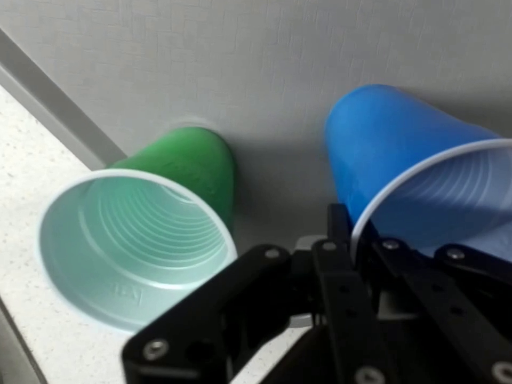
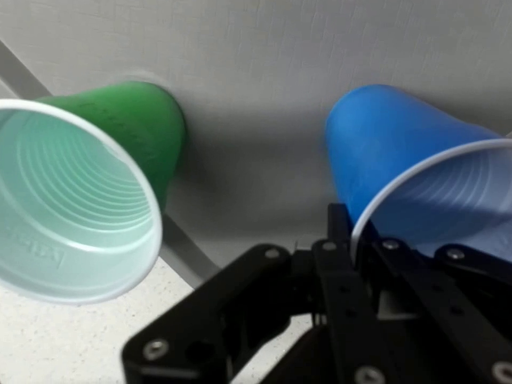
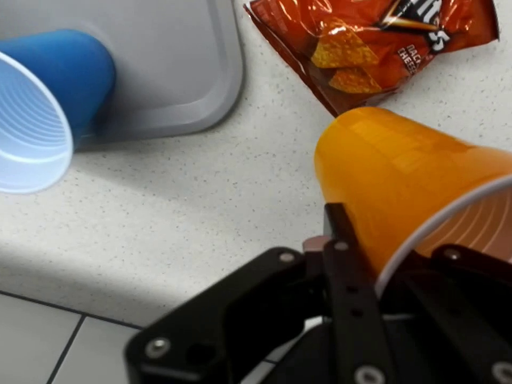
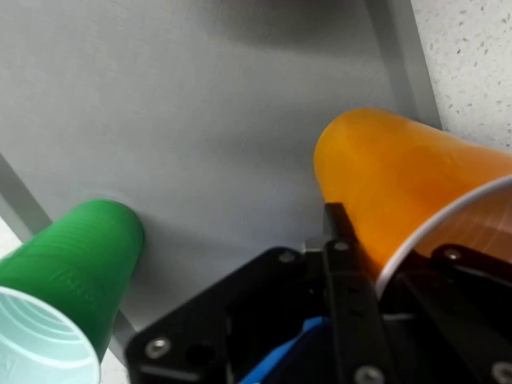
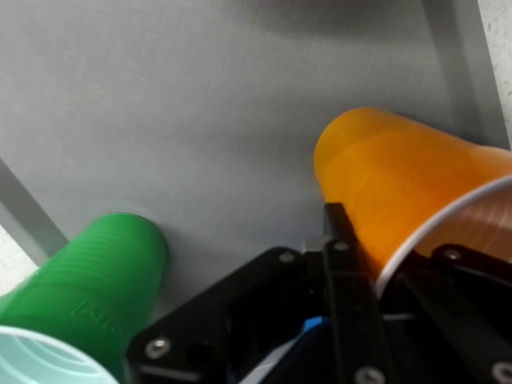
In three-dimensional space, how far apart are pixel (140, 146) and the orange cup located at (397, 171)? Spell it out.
Seventeen centimetres
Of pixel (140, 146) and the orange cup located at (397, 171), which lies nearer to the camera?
The orange cup located at (397, 171)
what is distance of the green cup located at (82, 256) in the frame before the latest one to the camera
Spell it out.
Twenty-two centimetres
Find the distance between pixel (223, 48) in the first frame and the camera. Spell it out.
Twenty-five centimetres
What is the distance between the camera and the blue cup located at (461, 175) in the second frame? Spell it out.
Eighteen centimetres
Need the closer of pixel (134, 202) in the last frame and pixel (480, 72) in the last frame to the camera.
Pixel (480, 72) in the last frame
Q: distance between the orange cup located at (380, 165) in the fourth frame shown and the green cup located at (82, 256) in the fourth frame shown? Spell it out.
Seventeen centimetres
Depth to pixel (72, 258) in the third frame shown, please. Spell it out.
Forty-four centimetres
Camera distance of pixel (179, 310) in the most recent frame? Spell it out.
Ten centimetres
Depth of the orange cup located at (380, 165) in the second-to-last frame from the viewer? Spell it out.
Fourteen centimetres
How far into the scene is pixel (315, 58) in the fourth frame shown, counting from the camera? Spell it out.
Twenty-four centimetres
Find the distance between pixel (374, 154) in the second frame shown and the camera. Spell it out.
Fifteen centimetres
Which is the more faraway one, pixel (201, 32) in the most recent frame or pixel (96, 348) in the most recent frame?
Pixel (201, 32) in the most recent frame
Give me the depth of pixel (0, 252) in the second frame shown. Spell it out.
Eighteen centimetres
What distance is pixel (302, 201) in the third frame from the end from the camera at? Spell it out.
Thirty-nine centimetres
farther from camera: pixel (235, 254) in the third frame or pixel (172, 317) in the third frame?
Pixel (235, 254) in the third frame
